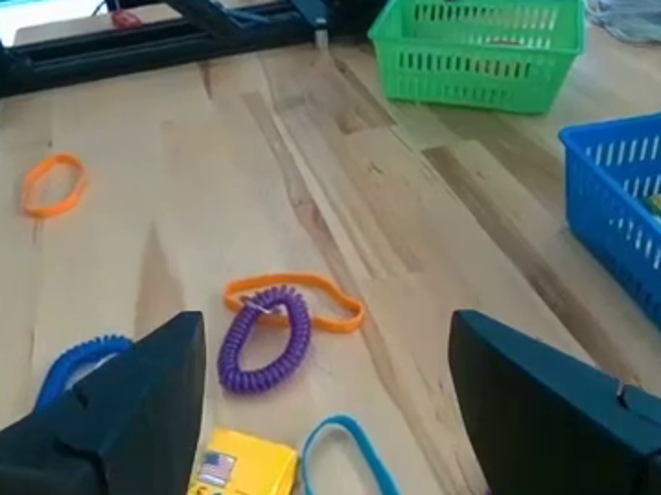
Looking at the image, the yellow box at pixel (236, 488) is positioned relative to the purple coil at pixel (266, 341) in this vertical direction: down.
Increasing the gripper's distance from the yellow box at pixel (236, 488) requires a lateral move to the right.
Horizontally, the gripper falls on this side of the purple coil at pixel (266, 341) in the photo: right
